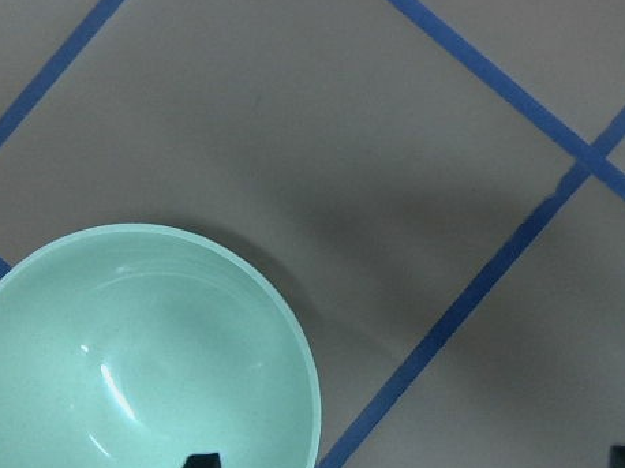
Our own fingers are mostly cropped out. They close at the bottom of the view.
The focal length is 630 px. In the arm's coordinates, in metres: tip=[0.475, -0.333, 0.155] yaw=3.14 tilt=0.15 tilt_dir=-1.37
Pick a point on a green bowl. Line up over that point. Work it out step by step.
Green bowl: at (133, 349)
Going straight down, the gripper lands at: (400, 363)
Error right in the picture ≈ -0.128 m
Error up in the picture ≈ 0.011 m
Picture right, in the arm's axes = (cos(yaw), sin(yaw)) = (cos(3.14), sin(3.14)) = (-1.000, 0.002)
Picture up, in the arm's axes = (-sin(yaw), cos(yaw)) = (-0.002, -1.000)
Move = error right * picture right + error up * picture up = -0.128 * (-1.000, 0.002) + 0.011 * (-0.002, -1.000) = (0.128, -0.011) m
Goal = tip + move = (0.475, -0.333) + (0.128, -0.011) = (0.603, -0.344) m
Length of the move = sqrt(0.128^2 + (-0.011)^2) = 0.128 m
Already lined up (within 0.02 m)? 0.128 >= 0.02, so no
